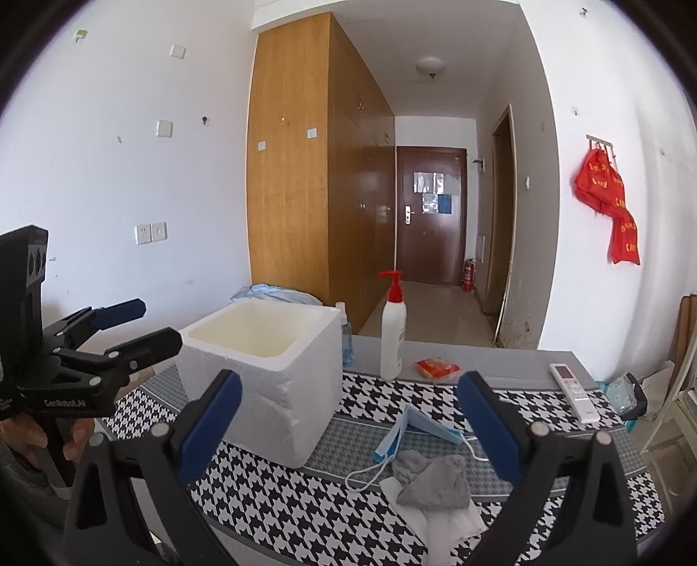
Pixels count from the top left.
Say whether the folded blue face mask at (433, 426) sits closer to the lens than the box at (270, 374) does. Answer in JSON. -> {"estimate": false}
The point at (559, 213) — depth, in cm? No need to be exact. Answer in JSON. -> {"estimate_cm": 97}
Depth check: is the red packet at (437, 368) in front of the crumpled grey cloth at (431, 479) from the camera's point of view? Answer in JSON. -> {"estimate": false}
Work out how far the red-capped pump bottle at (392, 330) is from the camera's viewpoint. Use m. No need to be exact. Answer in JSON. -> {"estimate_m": 0.44}
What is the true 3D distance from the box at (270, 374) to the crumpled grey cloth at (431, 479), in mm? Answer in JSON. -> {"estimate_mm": 216}
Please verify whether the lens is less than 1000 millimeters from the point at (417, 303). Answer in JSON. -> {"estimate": false}
